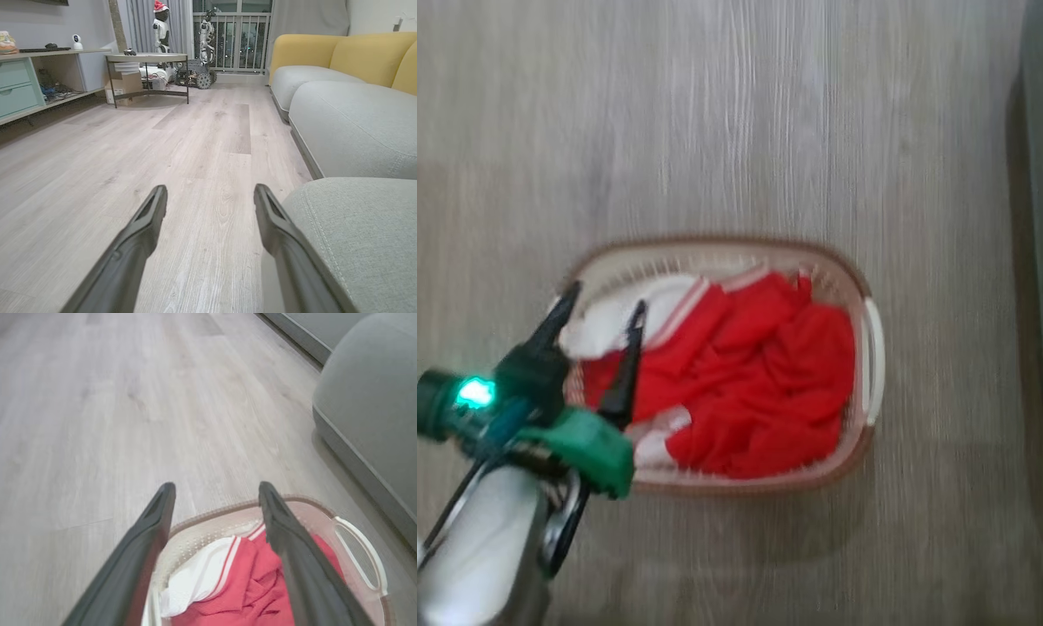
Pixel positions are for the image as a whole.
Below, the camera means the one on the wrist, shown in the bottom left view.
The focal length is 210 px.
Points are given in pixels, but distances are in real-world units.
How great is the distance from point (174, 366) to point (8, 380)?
674 millimetres

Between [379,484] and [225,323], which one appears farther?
[225,323]

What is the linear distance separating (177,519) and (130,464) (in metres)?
0.216

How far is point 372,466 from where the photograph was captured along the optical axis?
413mm

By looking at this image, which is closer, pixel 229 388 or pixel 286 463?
pixel 286 463

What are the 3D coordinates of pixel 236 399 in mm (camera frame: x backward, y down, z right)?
(-771, -260, 102)

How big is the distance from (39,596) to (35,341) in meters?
1.268

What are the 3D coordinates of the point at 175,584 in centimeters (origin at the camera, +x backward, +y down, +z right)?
(-32.1, 16.9, -4.9)

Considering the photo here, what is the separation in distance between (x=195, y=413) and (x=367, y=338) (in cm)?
50.1

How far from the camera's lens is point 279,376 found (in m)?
0.864

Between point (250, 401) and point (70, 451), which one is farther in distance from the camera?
point (250, 401)

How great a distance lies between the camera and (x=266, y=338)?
3.600ft

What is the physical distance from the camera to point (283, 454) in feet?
1.992

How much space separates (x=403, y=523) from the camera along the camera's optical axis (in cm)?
38.9

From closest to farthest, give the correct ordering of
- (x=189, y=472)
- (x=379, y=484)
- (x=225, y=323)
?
1. (x=379, y=484)
2. (x=189, y=472)
3. (x=225, y=323)

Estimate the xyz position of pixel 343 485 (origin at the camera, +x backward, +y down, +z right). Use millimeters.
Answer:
(-541, 42, 358)

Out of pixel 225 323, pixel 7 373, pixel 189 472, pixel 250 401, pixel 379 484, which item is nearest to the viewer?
pixel 379 484

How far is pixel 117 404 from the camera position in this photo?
0.754 meters

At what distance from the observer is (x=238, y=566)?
0.332m

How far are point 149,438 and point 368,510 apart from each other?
629 millimetres

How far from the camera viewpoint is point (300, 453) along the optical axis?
0.610m

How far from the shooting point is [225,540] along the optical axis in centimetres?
34.8

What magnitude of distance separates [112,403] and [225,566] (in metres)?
0.677
